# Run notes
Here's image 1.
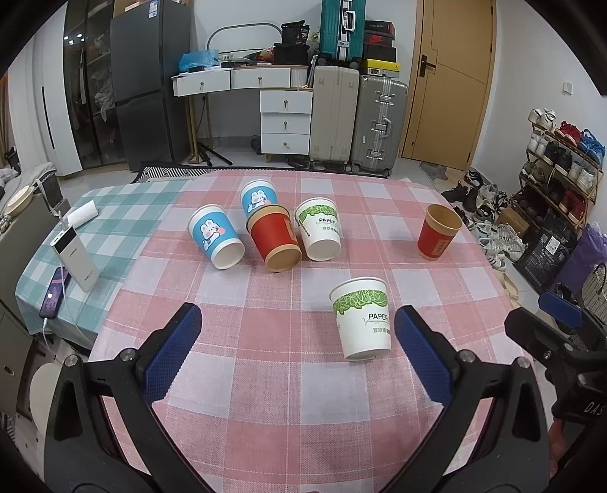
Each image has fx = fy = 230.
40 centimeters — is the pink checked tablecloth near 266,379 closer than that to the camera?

Yes

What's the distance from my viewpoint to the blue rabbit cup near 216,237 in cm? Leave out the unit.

32.4

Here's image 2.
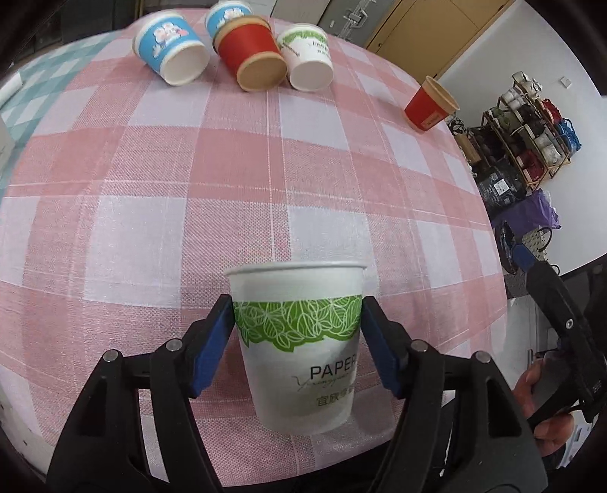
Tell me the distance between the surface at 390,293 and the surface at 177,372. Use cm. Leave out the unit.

18.2

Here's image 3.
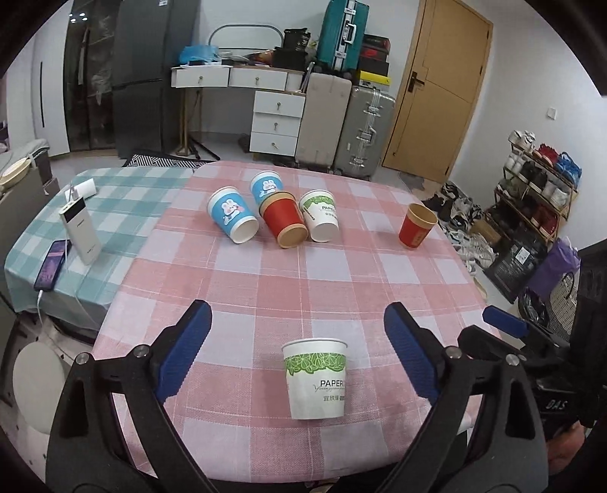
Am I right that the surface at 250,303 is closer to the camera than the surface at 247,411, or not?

No

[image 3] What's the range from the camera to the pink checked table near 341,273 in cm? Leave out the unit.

39.4

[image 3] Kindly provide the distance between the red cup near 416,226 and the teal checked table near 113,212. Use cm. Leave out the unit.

79.7

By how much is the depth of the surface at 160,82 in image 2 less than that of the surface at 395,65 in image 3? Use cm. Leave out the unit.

141.3

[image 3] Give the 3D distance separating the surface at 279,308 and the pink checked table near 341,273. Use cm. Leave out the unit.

13.0

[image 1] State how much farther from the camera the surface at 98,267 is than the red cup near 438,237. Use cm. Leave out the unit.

8.5

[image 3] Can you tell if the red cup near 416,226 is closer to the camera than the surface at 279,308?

No

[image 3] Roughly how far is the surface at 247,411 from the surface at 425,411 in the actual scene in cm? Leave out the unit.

23.4

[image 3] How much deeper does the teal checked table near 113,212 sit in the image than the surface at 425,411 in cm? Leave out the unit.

31.2

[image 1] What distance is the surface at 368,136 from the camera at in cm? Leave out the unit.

148.7

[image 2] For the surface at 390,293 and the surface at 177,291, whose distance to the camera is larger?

surface at 390,293

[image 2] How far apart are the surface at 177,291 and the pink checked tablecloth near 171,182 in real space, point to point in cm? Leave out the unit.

8.3

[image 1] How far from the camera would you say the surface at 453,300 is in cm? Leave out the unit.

31.5

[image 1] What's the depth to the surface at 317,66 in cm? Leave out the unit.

121.3

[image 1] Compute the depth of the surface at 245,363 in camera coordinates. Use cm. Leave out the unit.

24.3

